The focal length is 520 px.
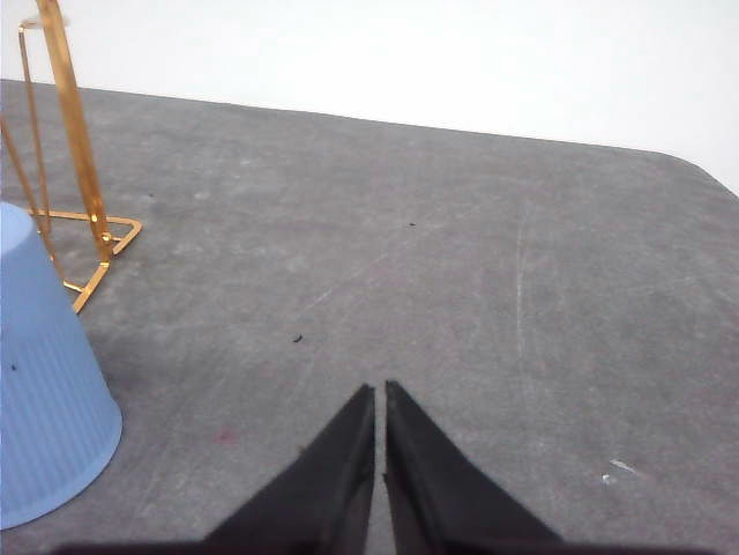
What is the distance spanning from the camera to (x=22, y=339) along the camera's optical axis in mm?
183

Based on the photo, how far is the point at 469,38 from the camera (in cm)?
63.0

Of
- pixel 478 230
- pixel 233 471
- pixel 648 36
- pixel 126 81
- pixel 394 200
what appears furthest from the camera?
pixel 126 81

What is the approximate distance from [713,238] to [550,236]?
16.6cm

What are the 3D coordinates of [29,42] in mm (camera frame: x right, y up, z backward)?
(-442, 295, -658)

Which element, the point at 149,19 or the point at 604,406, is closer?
the point at 604,406

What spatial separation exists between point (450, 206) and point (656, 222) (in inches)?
8.05

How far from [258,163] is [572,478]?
1.363 ft

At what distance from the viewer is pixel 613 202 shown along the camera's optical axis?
0.544 m

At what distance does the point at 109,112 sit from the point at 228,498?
0.545 meters

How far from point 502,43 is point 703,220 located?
0.993ft

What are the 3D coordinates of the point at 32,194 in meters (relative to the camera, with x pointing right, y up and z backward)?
(-0.281, 0.066, -0.426)

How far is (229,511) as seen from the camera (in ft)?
0.723

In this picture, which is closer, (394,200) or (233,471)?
(233,471)

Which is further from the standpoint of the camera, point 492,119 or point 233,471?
point 492,119

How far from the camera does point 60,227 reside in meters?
0.394

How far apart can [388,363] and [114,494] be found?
150 millimetres

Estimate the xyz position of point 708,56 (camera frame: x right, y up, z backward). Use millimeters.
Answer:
(390, 261, -620)

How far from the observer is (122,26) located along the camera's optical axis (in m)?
0.647

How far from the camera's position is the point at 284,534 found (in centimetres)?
6.7

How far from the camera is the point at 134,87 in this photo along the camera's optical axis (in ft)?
2.255

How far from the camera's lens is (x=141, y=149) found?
53.3 centimetres

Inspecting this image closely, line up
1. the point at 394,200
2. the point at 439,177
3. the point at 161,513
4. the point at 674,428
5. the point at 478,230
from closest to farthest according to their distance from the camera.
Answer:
the point at 161,513 → the point at 674,428 → the point at 478,230 → the point at 394,200 → the point at 439,177
